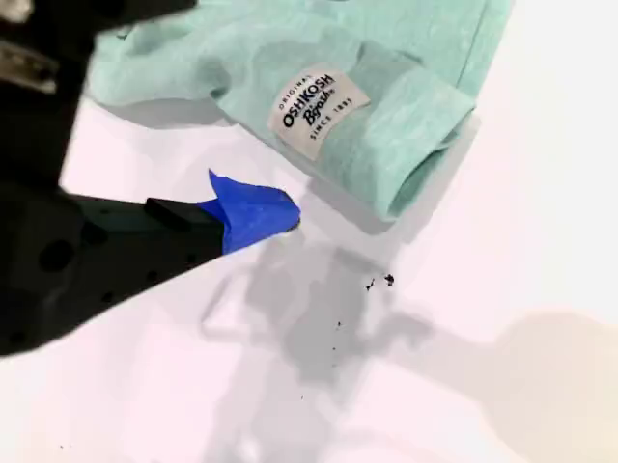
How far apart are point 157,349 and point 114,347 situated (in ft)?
0.129

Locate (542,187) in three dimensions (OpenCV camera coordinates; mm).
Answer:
(61, -13, 100)

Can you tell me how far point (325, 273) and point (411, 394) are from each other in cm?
4.8

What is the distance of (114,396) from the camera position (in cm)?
20.0

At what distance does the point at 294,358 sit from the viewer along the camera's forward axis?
14.1cm

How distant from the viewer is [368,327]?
0.412ft

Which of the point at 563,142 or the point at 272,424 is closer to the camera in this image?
the point at 563,142

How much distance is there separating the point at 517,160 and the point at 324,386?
0.309ft

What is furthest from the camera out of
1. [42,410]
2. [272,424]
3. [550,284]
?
[42,410]

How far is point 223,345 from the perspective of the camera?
0.529 ft

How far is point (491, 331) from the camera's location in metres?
0.104

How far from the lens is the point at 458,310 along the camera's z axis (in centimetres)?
10.9

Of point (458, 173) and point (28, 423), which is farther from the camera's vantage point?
point (28, 423)

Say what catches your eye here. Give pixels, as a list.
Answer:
- tshirt (405, 125)
- white sewn label (316, 109)

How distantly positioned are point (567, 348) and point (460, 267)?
3.2cm

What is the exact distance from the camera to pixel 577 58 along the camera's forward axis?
0.099 m

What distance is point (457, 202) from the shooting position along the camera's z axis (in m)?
0.113

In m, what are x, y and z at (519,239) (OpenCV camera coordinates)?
(0.056, 0.001, 0.102)
